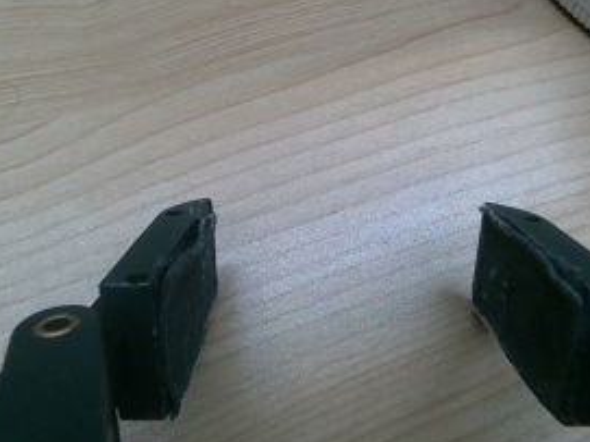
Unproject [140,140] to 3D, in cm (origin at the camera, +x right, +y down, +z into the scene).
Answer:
(-4.2, -2.2, 13.0)

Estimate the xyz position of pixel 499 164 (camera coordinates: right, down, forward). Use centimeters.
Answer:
(5.6, -1.5, 12.8)

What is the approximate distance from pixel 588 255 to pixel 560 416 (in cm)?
2.4

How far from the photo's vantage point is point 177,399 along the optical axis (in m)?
0.07

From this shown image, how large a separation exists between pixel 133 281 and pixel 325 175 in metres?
0.07

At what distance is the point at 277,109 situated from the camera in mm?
136

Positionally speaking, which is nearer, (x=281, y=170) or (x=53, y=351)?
(x=53, y=351)

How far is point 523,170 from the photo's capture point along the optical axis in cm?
12.7

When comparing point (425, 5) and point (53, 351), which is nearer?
point (53, 351)

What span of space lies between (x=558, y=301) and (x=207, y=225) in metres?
0.06

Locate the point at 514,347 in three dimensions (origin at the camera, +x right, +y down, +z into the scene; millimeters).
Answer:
(38, 22, 81)

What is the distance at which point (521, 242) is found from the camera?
0.08 metres

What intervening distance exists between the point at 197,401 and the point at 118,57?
106 millimetres

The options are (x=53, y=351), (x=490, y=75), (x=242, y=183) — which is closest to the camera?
(x=53, y=351)

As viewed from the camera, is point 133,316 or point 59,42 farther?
point 59,42

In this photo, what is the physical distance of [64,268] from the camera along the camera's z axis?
0.366 feet

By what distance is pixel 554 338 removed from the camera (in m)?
0.07

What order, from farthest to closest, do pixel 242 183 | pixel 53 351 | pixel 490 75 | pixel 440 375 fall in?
pixel 490 75 > pixel 242 183 > pixel 440 375 > pixel 53 351

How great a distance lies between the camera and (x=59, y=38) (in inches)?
5.88

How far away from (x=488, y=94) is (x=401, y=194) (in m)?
0.05

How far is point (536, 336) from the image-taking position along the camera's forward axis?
7.5 cm

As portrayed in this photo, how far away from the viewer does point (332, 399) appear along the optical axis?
99mm

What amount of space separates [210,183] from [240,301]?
3.3cm
